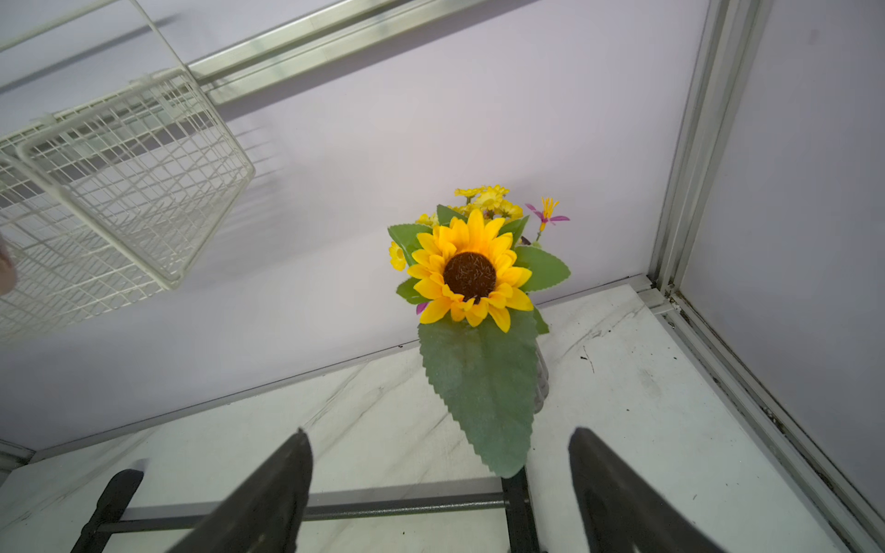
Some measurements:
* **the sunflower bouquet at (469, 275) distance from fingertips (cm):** 12.3
